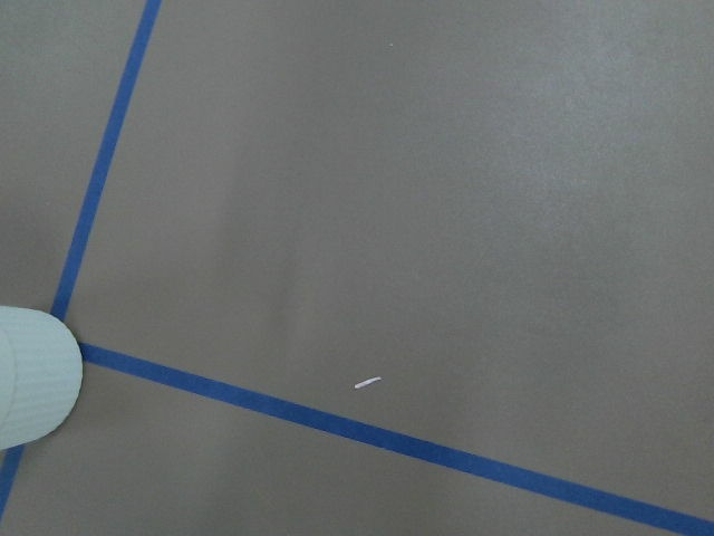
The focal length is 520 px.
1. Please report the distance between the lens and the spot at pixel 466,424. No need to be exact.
11 inches
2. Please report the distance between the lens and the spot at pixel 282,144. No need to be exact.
12 inches
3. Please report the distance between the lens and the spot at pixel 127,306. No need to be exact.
12 inches
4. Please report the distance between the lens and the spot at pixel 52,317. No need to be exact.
12 inches
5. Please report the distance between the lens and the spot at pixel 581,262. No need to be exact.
11 inches
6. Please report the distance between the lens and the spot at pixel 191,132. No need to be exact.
12 inches
